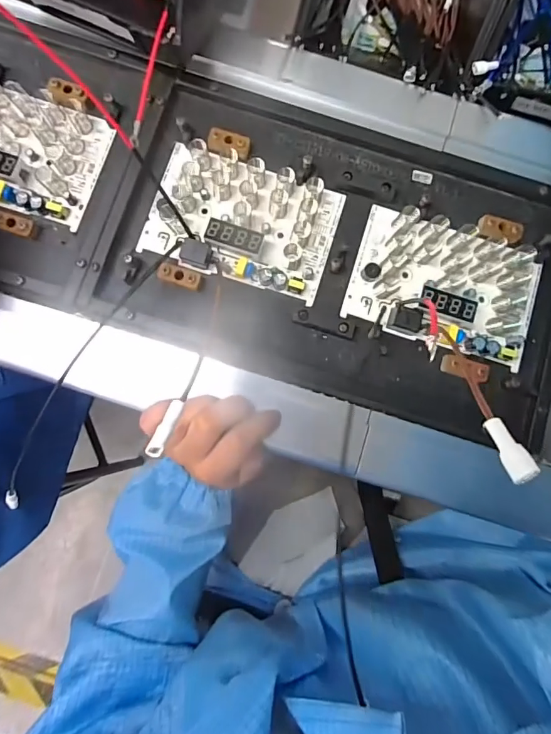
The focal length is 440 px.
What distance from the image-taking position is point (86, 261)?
307 millimetres

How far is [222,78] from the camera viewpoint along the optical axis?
0.313 m

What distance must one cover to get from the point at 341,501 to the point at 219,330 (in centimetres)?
31.7

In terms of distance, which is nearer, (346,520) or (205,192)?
(205,192)

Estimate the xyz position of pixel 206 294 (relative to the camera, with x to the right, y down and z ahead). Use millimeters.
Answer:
(-51, -55, 321)

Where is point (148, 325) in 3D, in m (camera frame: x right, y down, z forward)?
(-0.091, -0.031, 0.313)

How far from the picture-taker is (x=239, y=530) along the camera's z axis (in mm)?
511

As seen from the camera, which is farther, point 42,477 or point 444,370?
point 42,477

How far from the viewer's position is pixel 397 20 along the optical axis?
39.1cm

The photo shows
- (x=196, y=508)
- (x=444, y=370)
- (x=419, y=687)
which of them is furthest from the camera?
(x=196, y=508)

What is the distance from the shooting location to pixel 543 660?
0.199 m

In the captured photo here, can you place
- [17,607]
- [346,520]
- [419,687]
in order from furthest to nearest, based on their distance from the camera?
[17,607] → [346,520] → [419,687]

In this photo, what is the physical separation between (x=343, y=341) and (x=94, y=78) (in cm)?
28.1

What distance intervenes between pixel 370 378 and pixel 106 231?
0.220m

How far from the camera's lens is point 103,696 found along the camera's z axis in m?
0.339

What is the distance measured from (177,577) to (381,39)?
0.516 meters

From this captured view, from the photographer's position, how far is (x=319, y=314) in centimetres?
32.0

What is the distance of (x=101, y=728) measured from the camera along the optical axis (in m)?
0.322

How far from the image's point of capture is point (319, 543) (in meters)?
0.504

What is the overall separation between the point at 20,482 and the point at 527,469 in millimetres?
555

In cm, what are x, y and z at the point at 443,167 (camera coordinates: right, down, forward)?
(13.1, -15.6, 32.7)

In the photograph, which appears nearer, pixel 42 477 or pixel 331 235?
pixel 331 235

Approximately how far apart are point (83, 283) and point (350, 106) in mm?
242
